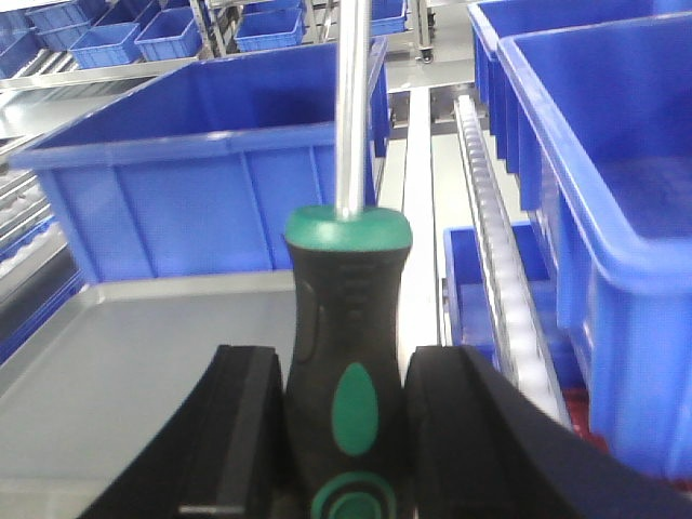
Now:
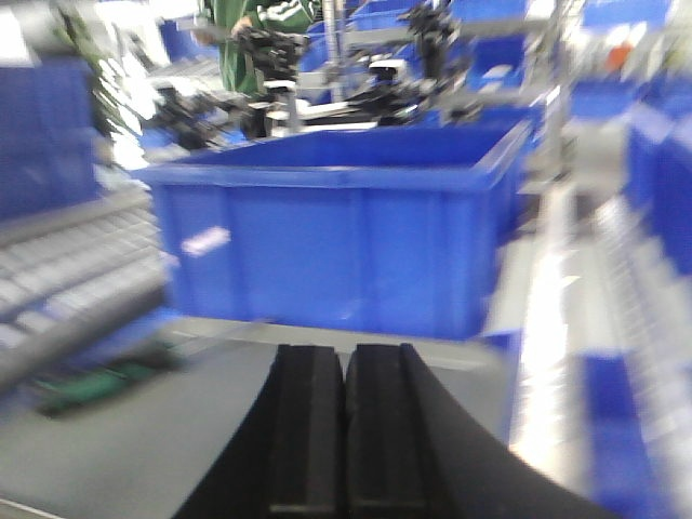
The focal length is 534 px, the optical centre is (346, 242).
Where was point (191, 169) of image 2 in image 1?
[74, 151]
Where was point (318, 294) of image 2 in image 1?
[221, 246]
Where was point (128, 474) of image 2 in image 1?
[91, 433]
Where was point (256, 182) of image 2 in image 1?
[143, 157]
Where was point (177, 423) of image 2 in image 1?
[122, 383]
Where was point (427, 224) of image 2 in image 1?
[306, 176]
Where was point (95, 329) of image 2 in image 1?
[10, 312]
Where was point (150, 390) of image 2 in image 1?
[87, 360]
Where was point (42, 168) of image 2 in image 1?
out of view
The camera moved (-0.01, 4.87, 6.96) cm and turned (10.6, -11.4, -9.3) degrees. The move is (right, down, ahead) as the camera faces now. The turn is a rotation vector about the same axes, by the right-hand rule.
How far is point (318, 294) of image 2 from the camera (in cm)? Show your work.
In image 1: (221, 246)
Lens distortion: small
Without the rotation = (221, 246) rotated by (-10.6, 11.4, 9.3) degrees = (321, 333)
Parallax in y = 333 - 294 = 39 px
Pixels from centre = 333 - 242 = 91 px
Depth = (focal length * move down - pixels from centre * move ahead) / parallax = (534 * 4.87 - 91 * 6.96) / 39 = (2600.58 - 633.36) / 39 = 1967.22 / 39 = 50.4 cm
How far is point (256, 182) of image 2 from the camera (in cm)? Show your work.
In image 1: (143, 157)
Lens distortion: small
Without the rotation = (143, 157) rotated by (-10.6, 11.4, 9.3) degrees = (267, 237)
Parallax in y = 237 - 182 = 55 px
Pixels from centre = 237 - 242 = -5 px
Depth = (focal length * move down - pixels from centre * move ahead) / parallax = (534 * 4.87 - (-5) * 6.96) / 55 = (2600.58 - (-34.8)) / 55 = 2635.38 / 55 = 47.9 cm
